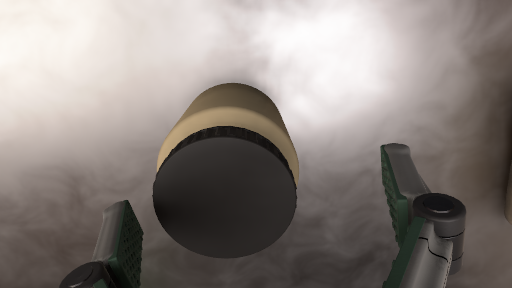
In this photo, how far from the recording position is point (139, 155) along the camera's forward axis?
291 mm

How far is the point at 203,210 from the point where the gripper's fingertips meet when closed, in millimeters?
35

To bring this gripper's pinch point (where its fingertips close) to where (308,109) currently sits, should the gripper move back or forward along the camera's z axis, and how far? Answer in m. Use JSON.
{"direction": "forward", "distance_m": 0.123}

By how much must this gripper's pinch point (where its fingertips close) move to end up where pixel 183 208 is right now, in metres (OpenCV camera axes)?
(-0.043, 0.012, 0.008)

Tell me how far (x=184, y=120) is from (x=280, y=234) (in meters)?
0.094

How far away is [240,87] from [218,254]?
0.444 ft

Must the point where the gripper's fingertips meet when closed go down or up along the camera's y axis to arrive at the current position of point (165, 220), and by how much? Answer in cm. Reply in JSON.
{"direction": "down", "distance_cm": 2.0}

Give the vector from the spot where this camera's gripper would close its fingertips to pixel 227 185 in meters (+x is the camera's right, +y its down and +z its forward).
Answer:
(-0.016, -0.002, 0.003)

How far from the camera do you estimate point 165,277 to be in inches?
14.00

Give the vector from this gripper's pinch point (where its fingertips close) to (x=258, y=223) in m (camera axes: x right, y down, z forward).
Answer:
(0.002, 0.022, 0.014)

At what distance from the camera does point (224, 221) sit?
0.169m

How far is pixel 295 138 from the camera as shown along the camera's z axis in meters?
0.290

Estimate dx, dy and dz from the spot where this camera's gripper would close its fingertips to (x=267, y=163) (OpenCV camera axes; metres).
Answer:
(0.006, -0.015, -0.001)

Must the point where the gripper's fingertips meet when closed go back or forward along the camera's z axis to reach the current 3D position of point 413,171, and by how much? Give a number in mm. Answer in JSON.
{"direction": "back", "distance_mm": 36}

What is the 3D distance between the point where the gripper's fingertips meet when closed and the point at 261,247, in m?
0.045

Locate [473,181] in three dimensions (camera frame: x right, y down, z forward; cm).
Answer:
(24.8, 4.3, 31.7)

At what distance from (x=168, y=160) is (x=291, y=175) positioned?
69 millimetres

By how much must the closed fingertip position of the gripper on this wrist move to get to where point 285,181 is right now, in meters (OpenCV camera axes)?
(0.017, -0.005, 0.004)

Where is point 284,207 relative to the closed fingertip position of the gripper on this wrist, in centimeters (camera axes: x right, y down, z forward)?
(1.7, 1.2, 1.0)

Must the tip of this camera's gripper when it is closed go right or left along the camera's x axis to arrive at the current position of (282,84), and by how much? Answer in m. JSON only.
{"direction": "right", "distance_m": 0.026}
